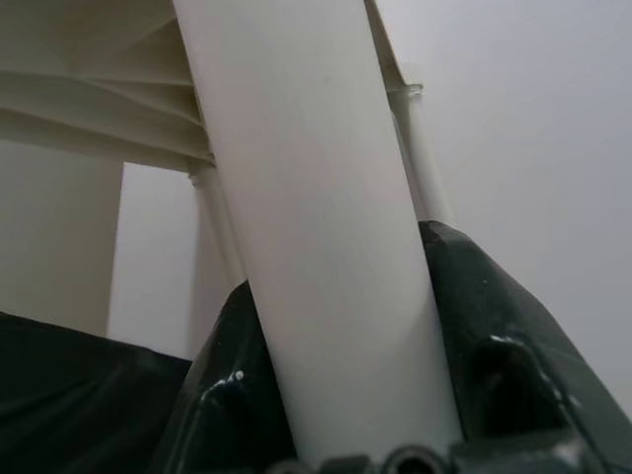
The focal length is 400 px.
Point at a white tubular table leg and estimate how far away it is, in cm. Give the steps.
Location: (288, 81)
Endpoints: (240, 242), (410, 201)
Size in the image = √((410 - 240)² + (242 - 201)²) = 175 px
Physical size ≈ 3.0 cm
Distance from the camera = focal length · physical size / size in the image = 400 · 3.0 / 175 = 6.9 cm
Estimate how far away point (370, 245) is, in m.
0.064
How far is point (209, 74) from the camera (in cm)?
6.7
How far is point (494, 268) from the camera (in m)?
0.066
